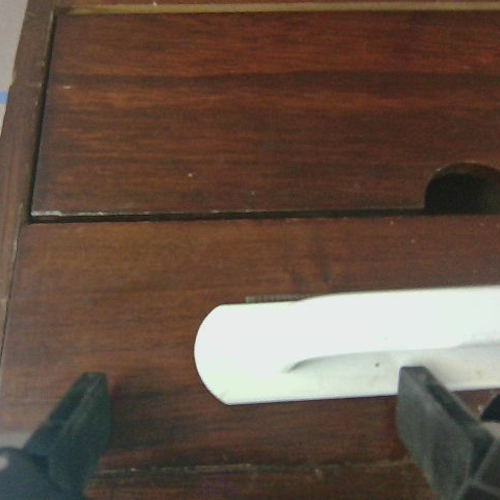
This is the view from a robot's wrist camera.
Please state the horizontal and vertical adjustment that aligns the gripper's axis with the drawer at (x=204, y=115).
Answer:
1.6cm left, then 8.3cm up
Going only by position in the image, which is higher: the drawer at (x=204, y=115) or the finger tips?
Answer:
the drawer at (x=204, y=115)
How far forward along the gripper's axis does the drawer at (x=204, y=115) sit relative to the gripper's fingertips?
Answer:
about 4.8cm
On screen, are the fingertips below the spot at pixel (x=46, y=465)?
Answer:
no
